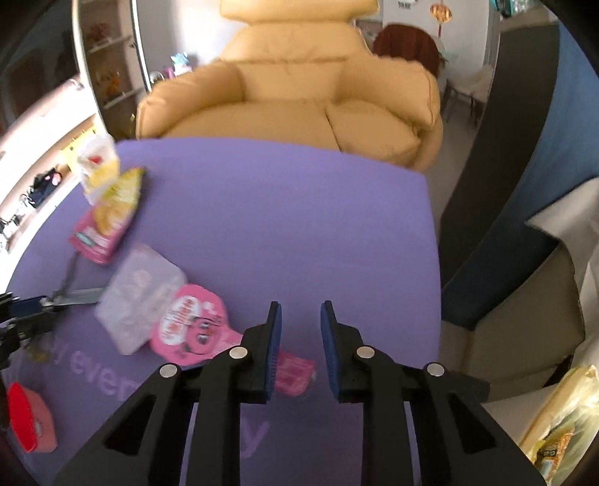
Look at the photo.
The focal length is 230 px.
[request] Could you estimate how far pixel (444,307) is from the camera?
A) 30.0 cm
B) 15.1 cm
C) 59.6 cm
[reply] C
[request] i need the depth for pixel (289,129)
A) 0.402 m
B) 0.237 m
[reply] A
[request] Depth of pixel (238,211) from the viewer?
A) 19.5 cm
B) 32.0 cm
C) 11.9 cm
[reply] A
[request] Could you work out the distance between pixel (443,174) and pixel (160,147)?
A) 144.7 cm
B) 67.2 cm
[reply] A
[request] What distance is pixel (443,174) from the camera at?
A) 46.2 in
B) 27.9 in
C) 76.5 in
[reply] A
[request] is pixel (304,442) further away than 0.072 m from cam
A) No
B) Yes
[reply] B
